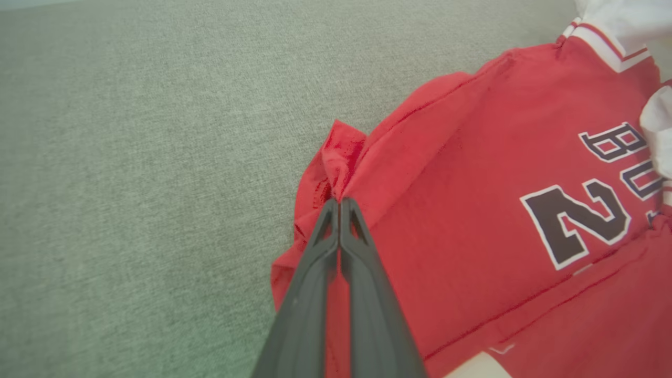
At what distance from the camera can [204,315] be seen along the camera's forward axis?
0.10m

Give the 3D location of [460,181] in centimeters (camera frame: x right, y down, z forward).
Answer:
(7.3, -1.1, 14.8)

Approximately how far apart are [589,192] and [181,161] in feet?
0.81

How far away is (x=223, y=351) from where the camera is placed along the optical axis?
3.85 inches

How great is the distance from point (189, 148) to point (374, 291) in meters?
0.12

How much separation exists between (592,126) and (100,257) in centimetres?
32.1

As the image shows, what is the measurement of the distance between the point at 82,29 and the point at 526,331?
0.33 meters

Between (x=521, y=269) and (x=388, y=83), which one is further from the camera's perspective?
(x=388, y=83)

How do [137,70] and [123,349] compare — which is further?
[137,70]

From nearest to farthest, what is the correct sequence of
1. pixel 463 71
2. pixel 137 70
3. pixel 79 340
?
pixel 79 340 < pixel 137 70 < pixel 463 71

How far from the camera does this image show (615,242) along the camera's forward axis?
0.479 feet

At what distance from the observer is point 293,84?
161mm

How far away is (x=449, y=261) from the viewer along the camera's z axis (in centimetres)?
12.7

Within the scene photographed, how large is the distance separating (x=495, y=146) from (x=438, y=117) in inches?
1.75

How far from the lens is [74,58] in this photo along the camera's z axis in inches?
5.93

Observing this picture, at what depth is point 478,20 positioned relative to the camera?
0.813 ft

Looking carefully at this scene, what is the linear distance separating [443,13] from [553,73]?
0.12m

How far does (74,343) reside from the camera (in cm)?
9.0

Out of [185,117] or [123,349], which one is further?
[185,117]

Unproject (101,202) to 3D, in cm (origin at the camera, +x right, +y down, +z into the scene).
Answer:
(-10.9, 0.1, 11.2)

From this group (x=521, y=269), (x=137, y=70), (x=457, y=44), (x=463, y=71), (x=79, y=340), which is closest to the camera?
(x=79, y=340)

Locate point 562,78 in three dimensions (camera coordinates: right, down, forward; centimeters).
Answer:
(19.3, -10.4, 20.7)

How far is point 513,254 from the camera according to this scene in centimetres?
13.3
